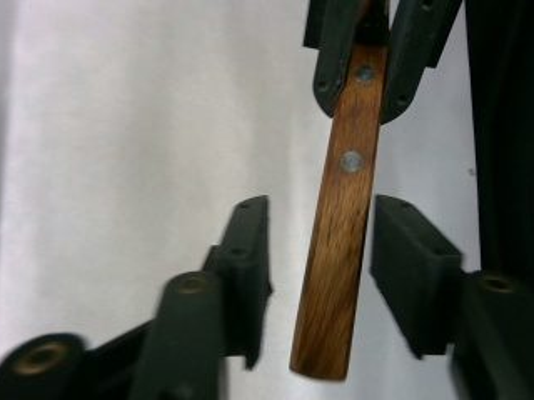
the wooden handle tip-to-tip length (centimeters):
9.6
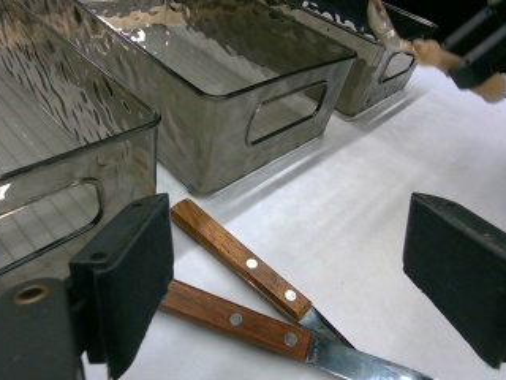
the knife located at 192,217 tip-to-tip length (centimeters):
11.6
